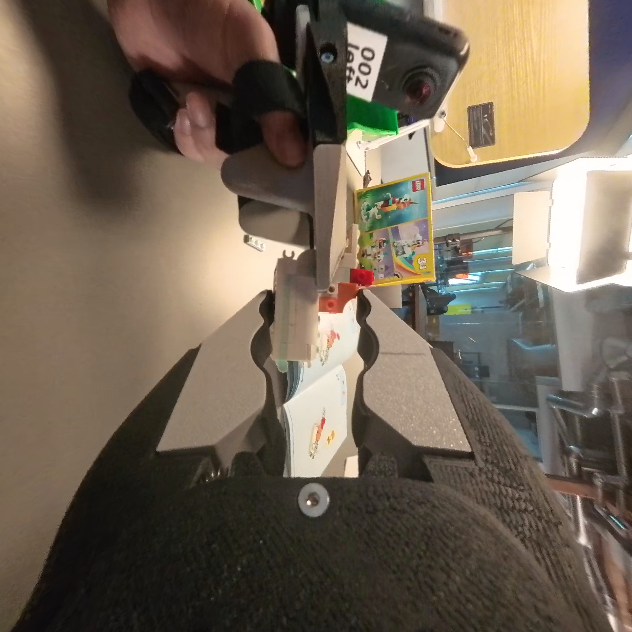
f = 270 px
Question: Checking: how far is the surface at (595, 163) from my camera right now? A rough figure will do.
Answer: approx. 0.41 m

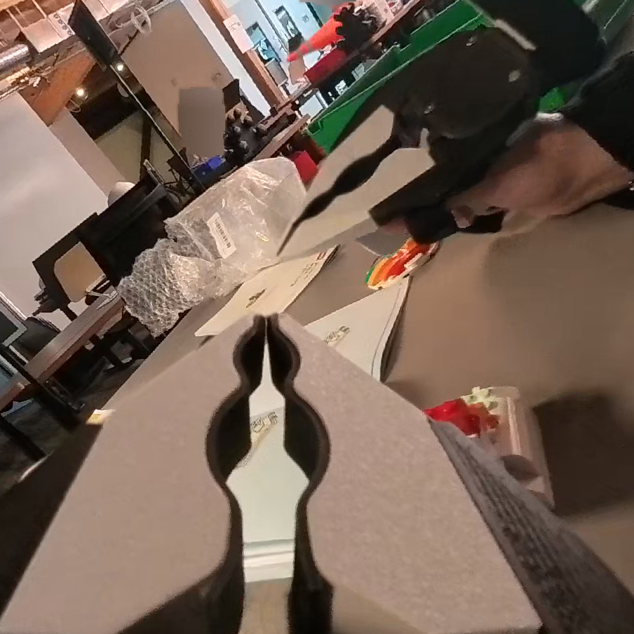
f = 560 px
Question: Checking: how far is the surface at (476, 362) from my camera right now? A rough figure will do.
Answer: approx. 0.29 m

